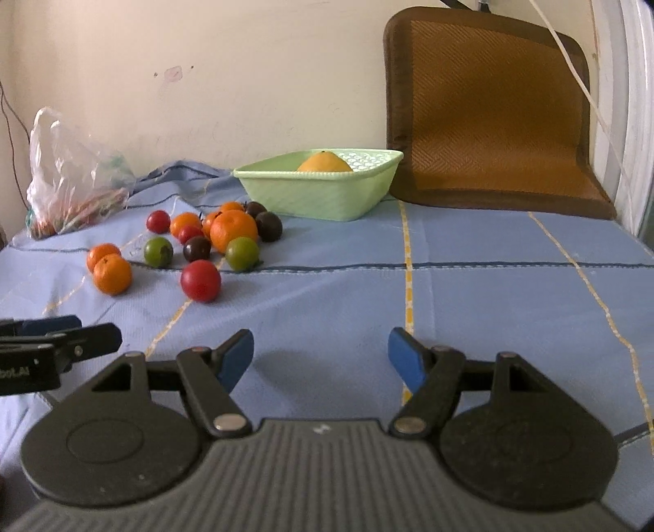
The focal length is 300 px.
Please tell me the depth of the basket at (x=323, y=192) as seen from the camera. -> 290mm
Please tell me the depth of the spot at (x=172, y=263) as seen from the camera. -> 264mm
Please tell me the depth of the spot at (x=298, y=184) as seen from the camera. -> 294mm
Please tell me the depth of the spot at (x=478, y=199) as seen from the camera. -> 324mm
